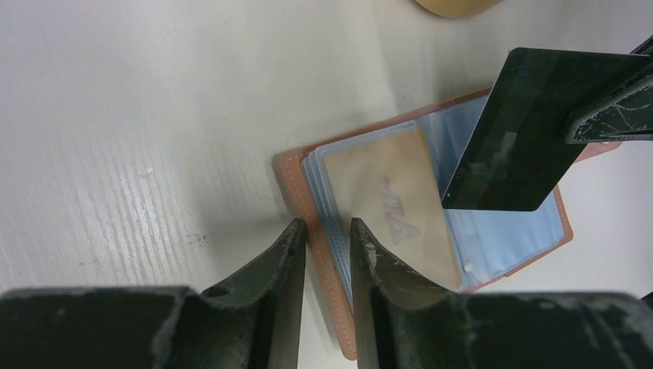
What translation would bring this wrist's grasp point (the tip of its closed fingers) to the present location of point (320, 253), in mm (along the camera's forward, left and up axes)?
(3, 3, -12)

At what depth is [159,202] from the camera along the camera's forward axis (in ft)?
0.445

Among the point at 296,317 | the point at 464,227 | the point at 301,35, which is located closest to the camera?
the point at 296,317

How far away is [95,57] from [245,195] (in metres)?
0.078

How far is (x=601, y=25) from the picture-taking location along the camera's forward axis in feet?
0.711

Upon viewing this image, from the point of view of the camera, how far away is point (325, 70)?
0.513 ft

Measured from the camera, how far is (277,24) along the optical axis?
0.148m

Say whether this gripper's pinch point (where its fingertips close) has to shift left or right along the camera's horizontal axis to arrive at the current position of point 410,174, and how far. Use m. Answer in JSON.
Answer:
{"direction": "right", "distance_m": 0.040}

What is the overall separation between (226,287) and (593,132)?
0.147 m

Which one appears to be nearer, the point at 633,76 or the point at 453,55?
the point at 633,76

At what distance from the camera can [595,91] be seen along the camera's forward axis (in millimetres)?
126

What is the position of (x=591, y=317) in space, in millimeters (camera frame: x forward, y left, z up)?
(31, -25, -13)

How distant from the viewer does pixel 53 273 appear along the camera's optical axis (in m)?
0.125

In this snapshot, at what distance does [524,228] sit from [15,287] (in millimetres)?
239

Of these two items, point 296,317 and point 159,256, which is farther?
point 159,256

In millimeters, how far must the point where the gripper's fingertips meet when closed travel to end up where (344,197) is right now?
15

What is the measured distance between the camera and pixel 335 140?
0.160m

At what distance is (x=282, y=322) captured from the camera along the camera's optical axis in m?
0.075

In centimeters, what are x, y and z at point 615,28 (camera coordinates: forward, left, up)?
(22.1, -19.1, 10.5)

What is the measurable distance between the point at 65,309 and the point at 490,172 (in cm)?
15.8

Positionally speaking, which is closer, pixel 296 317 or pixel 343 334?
pixel 296 317

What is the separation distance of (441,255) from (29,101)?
0.606 feet

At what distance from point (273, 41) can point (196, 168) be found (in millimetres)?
66

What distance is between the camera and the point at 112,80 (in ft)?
0.421

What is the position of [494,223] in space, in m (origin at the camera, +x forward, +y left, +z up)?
(0.183, -0.090, -0.021)

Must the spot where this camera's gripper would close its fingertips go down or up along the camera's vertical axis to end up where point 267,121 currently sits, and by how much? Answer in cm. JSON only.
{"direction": "up", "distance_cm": 4.7}

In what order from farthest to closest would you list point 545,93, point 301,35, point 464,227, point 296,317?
point 464,227 → point 301,35 → point 545,93 → point 296,317
